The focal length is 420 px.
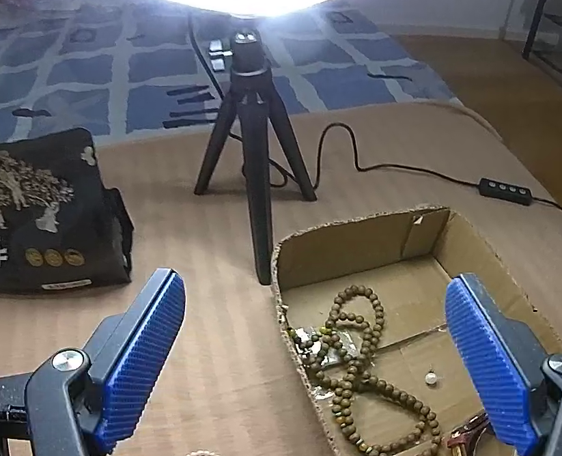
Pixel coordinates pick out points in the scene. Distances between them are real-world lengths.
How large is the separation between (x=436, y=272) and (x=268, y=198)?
167 mm

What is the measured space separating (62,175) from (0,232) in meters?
0.09

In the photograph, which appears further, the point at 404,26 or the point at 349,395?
the point at 404,26

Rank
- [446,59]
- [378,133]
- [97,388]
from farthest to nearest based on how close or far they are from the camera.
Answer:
1. [446,59]
2. [378,133]
3. [97,388]

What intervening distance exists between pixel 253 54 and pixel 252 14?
36 mm

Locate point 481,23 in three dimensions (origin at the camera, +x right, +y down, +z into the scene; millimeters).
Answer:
(983, -983, 1720)

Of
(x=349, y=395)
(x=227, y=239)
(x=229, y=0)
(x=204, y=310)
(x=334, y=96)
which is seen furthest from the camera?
(x=334, y=96)

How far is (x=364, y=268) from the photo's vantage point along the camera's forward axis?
367 millimetres

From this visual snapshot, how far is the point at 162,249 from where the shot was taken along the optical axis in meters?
0.38

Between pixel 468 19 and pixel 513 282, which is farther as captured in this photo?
pixel 468 19

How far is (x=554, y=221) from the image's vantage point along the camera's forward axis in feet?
1.40

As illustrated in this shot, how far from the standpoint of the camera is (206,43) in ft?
2.45

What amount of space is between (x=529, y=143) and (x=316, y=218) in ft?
3.52

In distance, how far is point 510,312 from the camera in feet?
0.97

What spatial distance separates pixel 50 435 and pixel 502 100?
5.266ft

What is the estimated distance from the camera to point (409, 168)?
482 millimetres

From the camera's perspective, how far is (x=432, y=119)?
0.56 meters

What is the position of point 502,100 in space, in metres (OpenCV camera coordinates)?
(0.802, -0.443, 1.324)

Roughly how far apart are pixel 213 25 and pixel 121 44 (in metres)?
0.20

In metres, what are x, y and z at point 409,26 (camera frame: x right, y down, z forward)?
(0.574, -0.896, 1.670)

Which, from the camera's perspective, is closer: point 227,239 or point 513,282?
point 513,282

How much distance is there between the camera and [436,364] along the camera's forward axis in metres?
0.30

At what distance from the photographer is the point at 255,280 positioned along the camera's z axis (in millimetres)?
368
